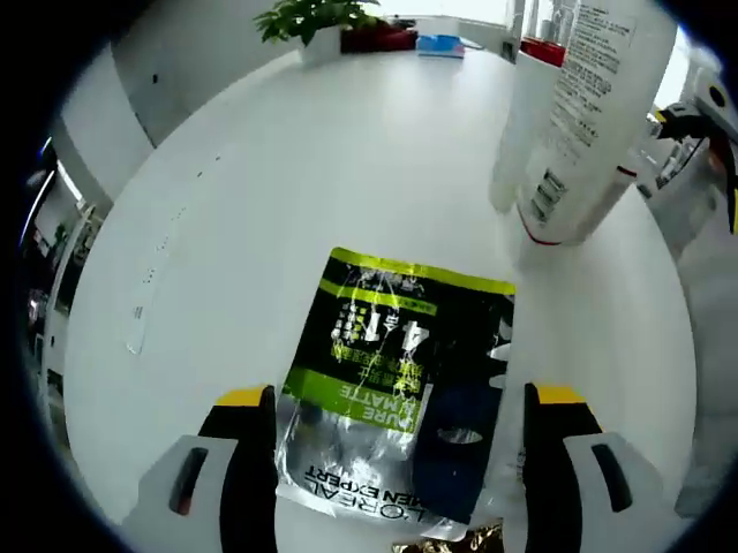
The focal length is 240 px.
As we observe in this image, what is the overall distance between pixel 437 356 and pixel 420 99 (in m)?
0.333

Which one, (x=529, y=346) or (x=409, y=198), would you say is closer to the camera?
(x=529, y=346)

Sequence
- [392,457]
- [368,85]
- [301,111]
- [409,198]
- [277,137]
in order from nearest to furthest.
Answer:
[392,457]
[409,198]
[277,137]
[301,111]
[368,85]

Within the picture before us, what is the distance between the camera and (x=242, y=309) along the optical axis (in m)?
0.142

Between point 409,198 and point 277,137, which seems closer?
point 409,198

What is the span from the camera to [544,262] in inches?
5.85

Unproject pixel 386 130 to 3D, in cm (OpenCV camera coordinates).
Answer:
(-0.7, -16.6, 22.7)

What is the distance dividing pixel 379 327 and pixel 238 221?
0.158m

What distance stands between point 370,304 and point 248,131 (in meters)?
0.348

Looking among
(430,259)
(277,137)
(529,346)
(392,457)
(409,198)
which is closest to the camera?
(392,457)

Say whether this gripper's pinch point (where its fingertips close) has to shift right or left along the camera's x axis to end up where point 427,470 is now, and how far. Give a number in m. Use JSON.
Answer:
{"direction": "right", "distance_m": 0.020}

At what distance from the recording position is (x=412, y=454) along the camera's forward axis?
0.102 meters

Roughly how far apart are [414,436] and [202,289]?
18.3 centimetres

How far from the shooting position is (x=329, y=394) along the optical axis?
4.60 inches

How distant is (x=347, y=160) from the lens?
20.4 centimetres

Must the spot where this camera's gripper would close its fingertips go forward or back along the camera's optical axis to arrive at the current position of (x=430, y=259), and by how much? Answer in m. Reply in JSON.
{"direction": "forward", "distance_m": 0.028}

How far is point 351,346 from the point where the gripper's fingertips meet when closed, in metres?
0.027

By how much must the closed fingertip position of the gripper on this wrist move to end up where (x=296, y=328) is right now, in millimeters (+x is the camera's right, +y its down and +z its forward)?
(-54, -24, 11)

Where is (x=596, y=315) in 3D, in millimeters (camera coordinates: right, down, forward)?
(145, 22, 129)

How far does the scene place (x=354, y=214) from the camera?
172 mm

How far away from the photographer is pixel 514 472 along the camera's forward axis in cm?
9.2

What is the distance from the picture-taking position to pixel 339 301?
0.140m

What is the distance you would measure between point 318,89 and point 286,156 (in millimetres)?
251

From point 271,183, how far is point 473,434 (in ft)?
0.828

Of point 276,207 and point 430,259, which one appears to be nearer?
point 430,259

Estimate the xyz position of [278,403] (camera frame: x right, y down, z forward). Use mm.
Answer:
(-64, 67, 114)

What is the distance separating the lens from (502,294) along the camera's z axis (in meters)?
0.139
